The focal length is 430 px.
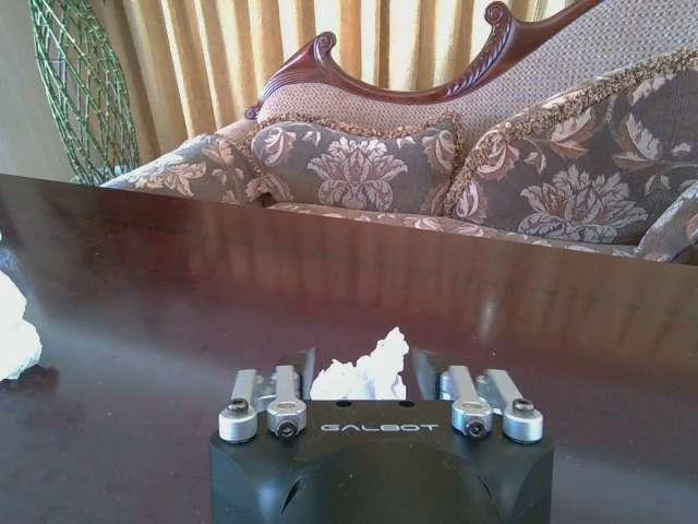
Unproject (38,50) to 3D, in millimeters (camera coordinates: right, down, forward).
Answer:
(-1180, -829, 1637)

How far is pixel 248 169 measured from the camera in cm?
143.4

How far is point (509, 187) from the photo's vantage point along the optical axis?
1185 mm

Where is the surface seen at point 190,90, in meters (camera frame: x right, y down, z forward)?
(-0.833, -0.951, 2.304)

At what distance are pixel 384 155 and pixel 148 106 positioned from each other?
1.79 meters

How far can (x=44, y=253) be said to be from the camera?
1.301 ft

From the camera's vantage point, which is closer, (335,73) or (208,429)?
(208,429)

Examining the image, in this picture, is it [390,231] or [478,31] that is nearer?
[390,231]

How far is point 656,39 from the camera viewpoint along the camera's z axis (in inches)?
44.34

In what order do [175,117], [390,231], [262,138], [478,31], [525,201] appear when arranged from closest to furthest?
[390,231], [525,201], [262,138], [478,31], [175,117]

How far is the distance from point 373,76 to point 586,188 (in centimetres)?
119.9

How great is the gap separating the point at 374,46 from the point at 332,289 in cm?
188.1

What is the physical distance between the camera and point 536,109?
3.863ft

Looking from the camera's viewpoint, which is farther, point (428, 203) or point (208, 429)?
point (428, 203)

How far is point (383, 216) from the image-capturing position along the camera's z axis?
1.31 meters

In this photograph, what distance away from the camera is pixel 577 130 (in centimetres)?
111.2

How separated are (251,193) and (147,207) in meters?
0.97

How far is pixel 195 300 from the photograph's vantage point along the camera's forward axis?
323mm

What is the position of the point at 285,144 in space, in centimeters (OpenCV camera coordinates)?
(-19.0, -39.1, 138.4)

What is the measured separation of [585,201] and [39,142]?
272.5 cm

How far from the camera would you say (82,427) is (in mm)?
231

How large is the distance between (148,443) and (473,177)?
117.6 centimetres

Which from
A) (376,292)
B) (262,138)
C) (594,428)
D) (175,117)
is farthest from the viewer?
(175,117)
